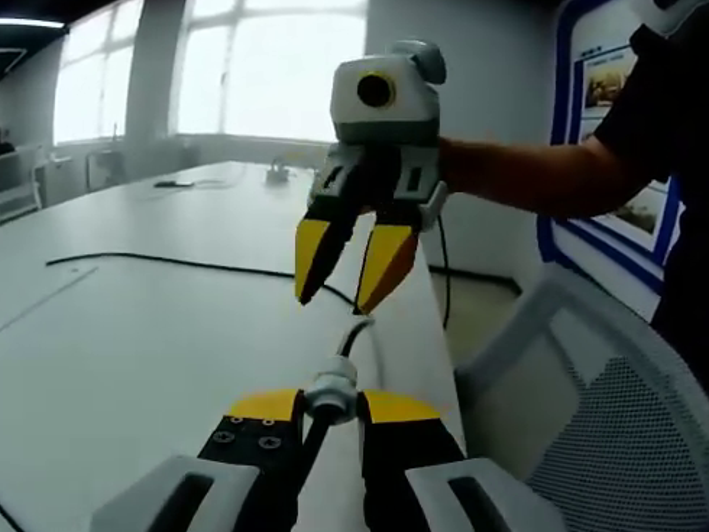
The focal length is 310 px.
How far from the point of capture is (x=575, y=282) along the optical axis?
0.765 ft

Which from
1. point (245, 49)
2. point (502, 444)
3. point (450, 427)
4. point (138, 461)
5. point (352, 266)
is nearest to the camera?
point (138, 461)

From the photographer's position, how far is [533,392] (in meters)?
0.24

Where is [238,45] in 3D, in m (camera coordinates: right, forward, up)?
(-0.978, 2.019, 1.923)

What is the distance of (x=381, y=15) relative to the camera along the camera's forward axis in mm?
1799

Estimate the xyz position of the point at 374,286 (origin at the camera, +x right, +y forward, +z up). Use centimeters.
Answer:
(1.0, 14.9, -1.0)

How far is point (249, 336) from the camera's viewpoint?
1.107 feet

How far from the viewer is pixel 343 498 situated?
0.584 ft

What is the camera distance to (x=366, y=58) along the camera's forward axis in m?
0.17

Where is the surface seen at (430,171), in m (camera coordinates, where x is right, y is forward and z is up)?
(0.050, 0.188, 0.061)

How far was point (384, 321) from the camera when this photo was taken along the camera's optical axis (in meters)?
0.41

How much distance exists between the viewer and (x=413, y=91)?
0.18 m

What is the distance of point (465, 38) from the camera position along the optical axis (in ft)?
5.85

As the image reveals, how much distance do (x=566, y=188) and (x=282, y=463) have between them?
0.39 metres

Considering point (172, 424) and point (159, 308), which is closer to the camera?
point (172, 424)

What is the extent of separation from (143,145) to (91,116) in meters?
1.17

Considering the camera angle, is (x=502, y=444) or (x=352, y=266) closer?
(x=502, y=444)

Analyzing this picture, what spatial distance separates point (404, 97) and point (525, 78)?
2.52m

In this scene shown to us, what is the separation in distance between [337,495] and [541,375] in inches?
8.13

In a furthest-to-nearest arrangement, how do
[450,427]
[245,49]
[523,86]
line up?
[245,49], [523,86], [450,427]

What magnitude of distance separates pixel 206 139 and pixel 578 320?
288.9 centimetres

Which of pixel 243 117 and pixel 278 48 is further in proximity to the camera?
pixel 243 117

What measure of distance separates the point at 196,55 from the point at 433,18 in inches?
83.86
